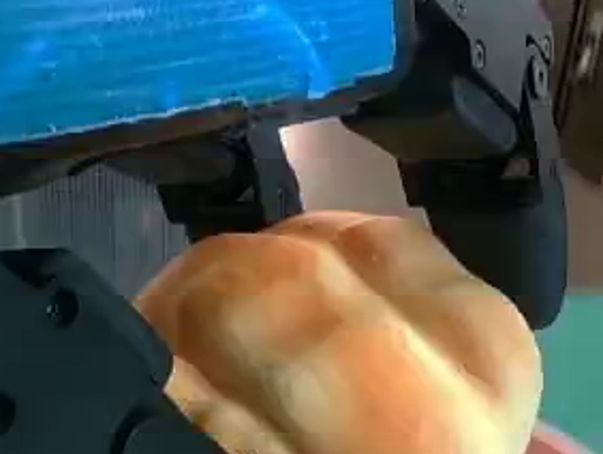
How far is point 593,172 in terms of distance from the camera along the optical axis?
2.798m

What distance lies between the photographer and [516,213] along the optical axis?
14.6cm

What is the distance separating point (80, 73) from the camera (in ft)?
0.208

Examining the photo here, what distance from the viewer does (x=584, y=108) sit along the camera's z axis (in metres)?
2.846

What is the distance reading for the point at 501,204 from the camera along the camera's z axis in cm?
14.6

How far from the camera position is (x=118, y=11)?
0.213 feet

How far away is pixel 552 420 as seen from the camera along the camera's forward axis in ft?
1.423

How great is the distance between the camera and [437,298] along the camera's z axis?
0.408 ft

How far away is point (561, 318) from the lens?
21.26 inches
